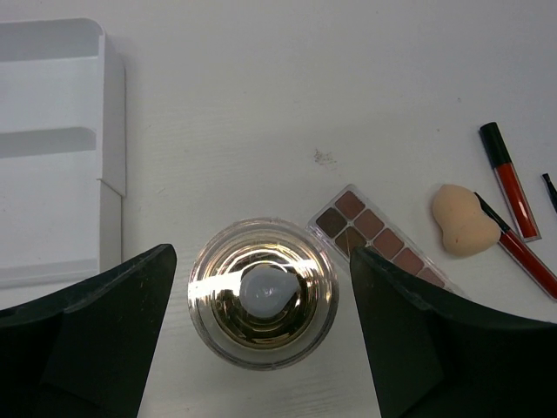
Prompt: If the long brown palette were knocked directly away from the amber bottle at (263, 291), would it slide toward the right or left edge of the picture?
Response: Right

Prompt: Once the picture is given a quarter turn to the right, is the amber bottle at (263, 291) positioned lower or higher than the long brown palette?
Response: Higher

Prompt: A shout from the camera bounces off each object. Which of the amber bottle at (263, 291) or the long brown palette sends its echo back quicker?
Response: The amber bottle

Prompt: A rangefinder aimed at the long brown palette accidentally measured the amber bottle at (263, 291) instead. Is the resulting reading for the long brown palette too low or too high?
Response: Too low

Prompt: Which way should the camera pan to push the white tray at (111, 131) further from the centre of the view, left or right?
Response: Right

